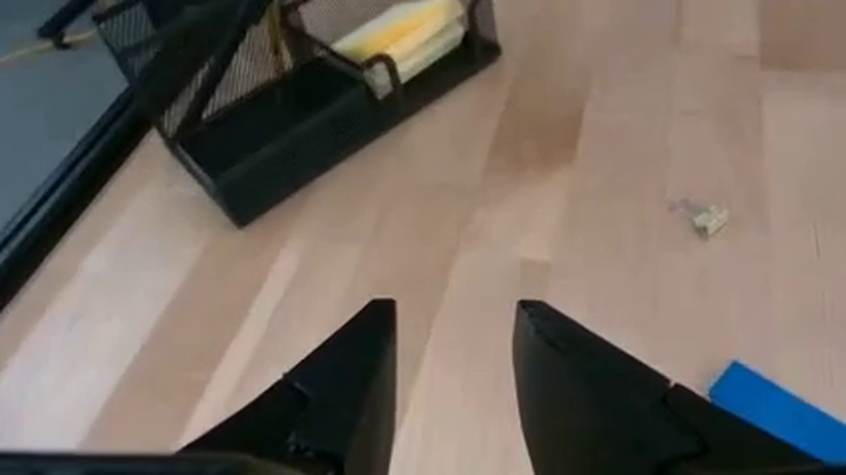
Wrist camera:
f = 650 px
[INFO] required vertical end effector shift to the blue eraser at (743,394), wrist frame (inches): 3.5 down
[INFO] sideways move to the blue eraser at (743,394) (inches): 4.7 right
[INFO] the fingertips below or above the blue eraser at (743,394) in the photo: above
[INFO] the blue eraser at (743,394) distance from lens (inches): 9.4
